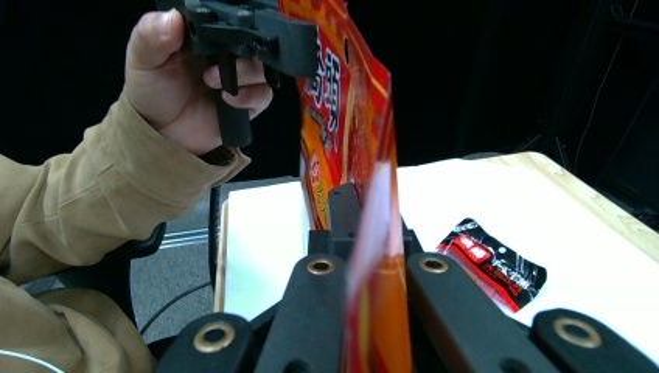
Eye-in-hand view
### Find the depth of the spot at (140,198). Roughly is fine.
Looks like 32 centimeters.

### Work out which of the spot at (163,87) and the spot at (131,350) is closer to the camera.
The closer one is the spot at (163,87).

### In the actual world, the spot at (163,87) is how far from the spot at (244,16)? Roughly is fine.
Looks like 10 centimeters.

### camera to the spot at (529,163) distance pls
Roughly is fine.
61 centimeters.

